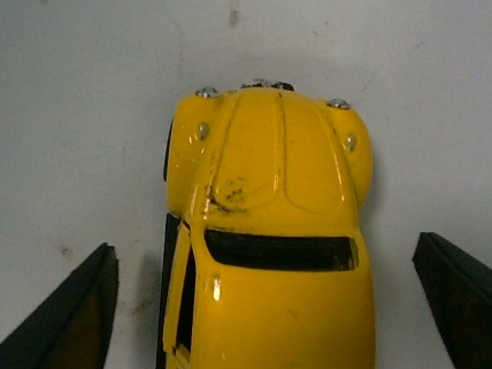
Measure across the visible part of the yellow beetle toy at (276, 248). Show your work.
Actual size ≈ 4.5 cm
Opposite edges: (164, 248), (366, 248)
Size in the image = 366 − 164 = 202 px
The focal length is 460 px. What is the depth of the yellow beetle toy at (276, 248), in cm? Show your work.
Distance from the camera = focal length × actual size / size in the image = 460 × 4.5 / 202 = 10.2 cm
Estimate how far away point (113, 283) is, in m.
0.098
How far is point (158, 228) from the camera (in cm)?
12.7
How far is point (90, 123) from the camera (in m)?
0.131
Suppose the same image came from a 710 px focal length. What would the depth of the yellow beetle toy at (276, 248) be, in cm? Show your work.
Distance from the camera = focal length × actual size / size in the image = 710 × 4.5 / 202 = 15.8 cm
